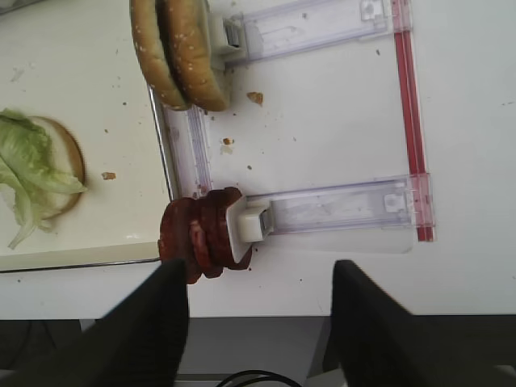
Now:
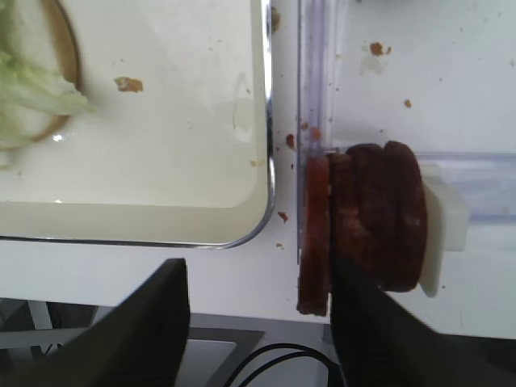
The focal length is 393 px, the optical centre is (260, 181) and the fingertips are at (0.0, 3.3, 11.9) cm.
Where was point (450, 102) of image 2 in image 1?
[270, 164]
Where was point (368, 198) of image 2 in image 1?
[203, 214]
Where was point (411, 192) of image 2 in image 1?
[222, 208]
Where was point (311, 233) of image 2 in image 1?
[174, 235]
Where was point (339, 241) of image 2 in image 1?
[191, 238]
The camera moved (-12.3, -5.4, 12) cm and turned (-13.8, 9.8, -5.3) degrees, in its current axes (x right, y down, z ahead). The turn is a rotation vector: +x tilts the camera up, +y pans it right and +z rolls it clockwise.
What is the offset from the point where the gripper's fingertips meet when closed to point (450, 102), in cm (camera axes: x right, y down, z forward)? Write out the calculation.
In image 1: (270, 164)
Lens distortion: small
With the camera's turn undone = (270, 164) rotated by (13.8, -9.8, 5.3) degrees = (207, 63)
Shift in x = 207 - 450 = -243 px
Pixels from centre = 207 - 260 = -53 px
Depth = (focal length × move right - pixels from centre × move ahead) / shift = (393 × (-12.3) - (-53) × 12) / (-243) = (-4833.9 - (-636)) / (-243) = -4197.9 / (-243) = 17.3 cm
Right of the camera = (x - centre x) × depth / focal length = (450 - 260) × 17.3 / 393 = 8.4 cm
Down from the camera = (y - centre y) × depth / focal length = (102 - 181) × 17.3 / 393 = -3.5 cm
Offset = (right, down, depth) - fingertips = (8.4, -3.5, 17.3) - (0.0, 3.3, 11.9) = (8.4, -6.8, 5.4) cm
Between the fingers? no
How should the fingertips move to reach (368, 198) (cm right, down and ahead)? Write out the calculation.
In image 1: (203, 214)
Lens distortion: small
With the camera's turn undone = (203, 214) rotated by (13.8, -9.8, 5.3) degrees = (132, 109)
Shift in x = 132 - 368 = -236 px
Pixels from centre = 132 - 260 = -128 px
Depth = (focal length × move right - pixels from centre × move ahead) / shift = (393 × (-12.3) - (-128) × 12) / (-236) = (-4833.9 - (-1536)) / (-236) = -3297.9 / (-236) = 14.0 cm
Right of the camera = (x - centre x) × depth / focal length = (368 - 260) × 14.0 / 393 = 3.8 cm
Down from the camera = (y - centre y) × depth / focal length = (198 - 181) × 14.0 / 393 = 0.6 cm
Offset = (right, down, depth) - fingertips = (3.8, 0.6, 14.0) - (0.0, 3.3, 11.9) = (3.8, -2.7, 2.1) cm
Between the fingers? no
